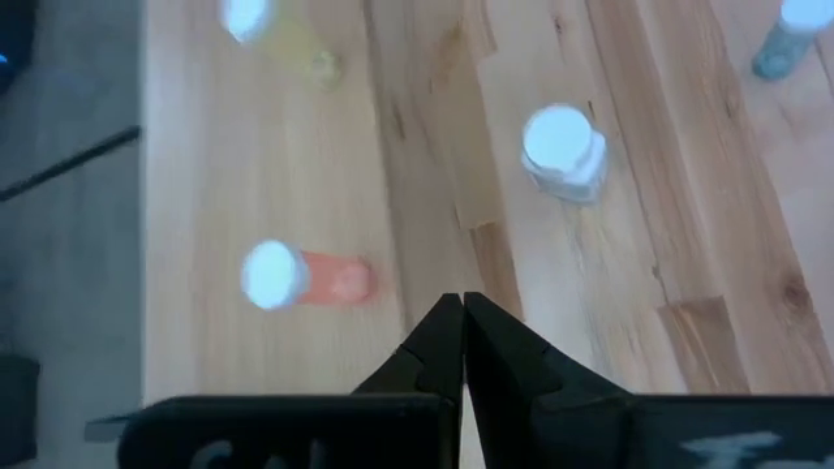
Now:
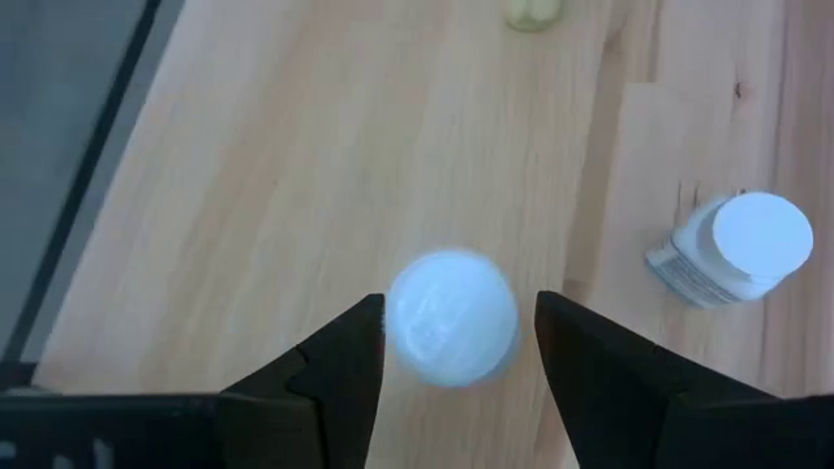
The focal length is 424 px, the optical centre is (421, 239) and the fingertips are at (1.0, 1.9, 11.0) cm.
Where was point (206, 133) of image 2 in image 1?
[181, 240]
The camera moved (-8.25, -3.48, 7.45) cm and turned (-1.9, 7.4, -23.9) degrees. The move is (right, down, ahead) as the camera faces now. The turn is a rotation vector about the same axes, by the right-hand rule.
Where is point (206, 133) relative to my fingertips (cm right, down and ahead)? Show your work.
Same point in image 1: (181, 240)
Lens distortion: small
Without the rotation = (181, 240) rotated by (1.9, -7.4, 23.9) degrees = (129, 108)
Shift in x = 129 − 206 = -77 px
Pixels from centre = 129 − 421 = -292 px
Depth = (focal length × move right − pixels from centre × move ahead) / shift = (424 × (-8.25) − (-292) × 7.45) / (-77) = (-3498 − (-2175.4)) / (-77) = -1322.6 / (-77) = 17.2 cm
Right of the camera = (x − centre x) × depth / focal length = (206 − 421) × 17.2 / 424 = -8.7 cm
Down from the camera = (y − centre y) × depth / focal length = (133 − 239) × 17.2 / 424 = -4.3 cm
Offset = (right, down, depth) − fingertips = (-8.7, -4.3, 17.2) − (1.0, 1.9, 11.0) = (-9.7, -6.2, 6.2) cm
Would closing now pinch that exact spot? no
